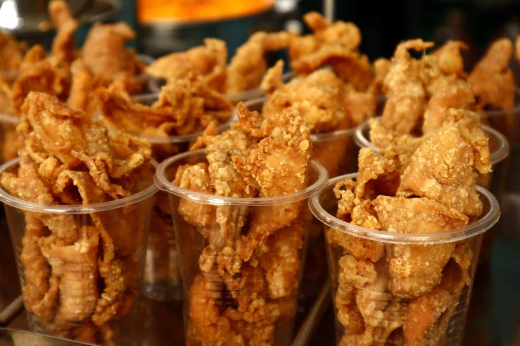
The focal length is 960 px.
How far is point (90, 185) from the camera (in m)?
0.528
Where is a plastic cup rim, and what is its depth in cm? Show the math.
Location: (407, 237)
Opposite edges: (315, 216), (491, 226)
Size in pixels = sqrt((491 - 315)^2 + (226 - 216)^2) = 176 px
True size: about 8.8 cm
Depth = focal length * true size / size in pixels = 960 * 8.8 / 176 = 48.0 cm
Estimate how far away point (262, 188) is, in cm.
51.3
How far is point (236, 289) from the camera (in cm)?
51.7
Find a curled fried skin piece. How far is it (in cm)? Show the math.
Location: (273, 170)
Opposite edges: (248, 258), (284, 110)
Size in pixels = sqrt((284 - 248)^2 + (258 - 110)^2) = 152 px
True size: about 8.1 cm
Depth = focal length * true size / size in pixels = 960 * 8.1 / 152 = 51.2 cm
